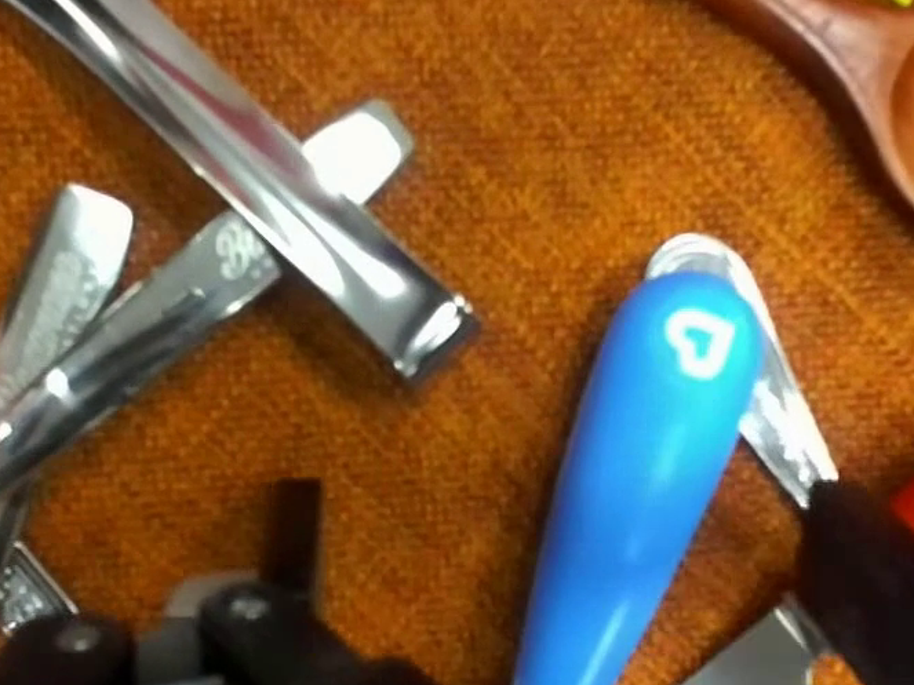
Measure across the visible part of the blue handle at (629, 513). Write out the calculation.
True size ≈ 2.3 cm
Endpoints: (556, 489), (692, 535)
Apparent size = √((692 − 556)² + (535 − 489)²) = 144 px
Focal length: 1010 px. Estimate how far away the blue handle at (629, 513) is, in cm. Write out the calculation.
Distance from the camera = focal length × true size ÷ apparent size = 1010 × 2.3 ÷ 144 = 16.1 cm
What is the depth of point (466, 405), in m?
0.17
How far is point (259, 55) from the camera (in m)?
0.17
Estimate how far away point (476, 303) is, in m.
0.17
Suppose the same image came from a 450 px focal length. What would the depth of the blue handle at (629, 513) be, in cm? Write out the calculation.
Distance from the camera = focal length × true size ÷ apparent size = 450 × 2.3 ÷ 144 = 7.2 cm
